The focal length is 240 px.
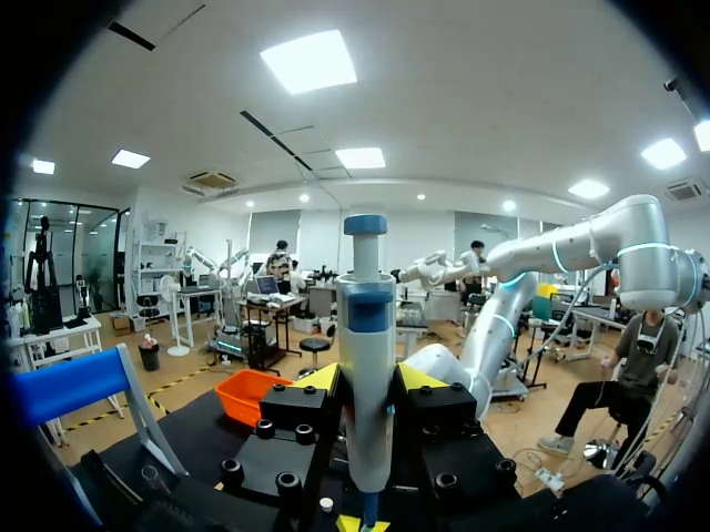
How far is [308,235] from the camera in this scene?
5.372 metres

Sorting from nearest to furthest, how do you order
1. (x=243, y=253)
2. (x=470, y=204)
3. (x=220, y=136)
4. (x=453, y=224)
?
(x=220, y=136)
(x=243, y=253)
(x=470, y=204)
(x=453, y=224)

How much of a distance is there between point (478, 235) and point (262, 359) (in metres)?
4.952

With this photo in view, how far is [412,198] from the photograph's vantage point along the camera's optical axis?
4.444 metres

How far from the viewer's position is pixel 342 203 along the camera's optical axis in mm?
5019

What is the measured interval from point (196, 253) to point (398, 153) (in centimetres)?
279.7

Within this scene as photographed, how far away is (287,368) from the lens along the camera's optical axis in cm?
236.5

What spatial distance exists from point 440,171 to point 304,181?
227.8 cm

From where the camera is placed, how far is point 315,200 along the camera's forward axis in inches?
184.91

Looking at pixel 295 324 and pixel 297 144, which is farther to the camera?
pixel 295 324

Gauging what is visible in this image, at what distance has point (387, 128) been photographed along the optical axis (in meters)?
2.128

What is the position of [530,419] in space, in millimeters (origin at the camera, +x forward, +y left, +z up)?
(1328, -1367, -1180)

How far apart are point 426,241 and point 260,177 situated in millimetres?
3654

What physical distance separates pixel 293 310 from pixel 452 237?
3714 millimetres

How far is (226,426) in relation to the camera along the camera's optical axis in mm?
427

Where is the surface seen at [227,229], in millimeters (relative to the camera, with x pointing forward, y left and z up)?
(5232, 3553, 1229)

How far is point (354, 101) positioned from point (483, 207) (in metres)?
3.742

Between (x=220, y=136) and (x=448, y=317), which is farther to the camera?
(x=448, y=317)

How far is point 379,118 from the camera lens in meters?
1.946

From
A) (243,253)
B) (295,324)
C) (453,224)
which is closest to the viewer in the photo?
(243,253)

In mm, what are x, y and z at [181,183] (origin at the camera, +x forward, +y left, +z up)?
(3118, 3445, 1761)

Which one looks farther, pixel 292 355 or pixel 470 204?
pixel 470 204

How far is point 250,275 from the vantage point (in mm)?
3067
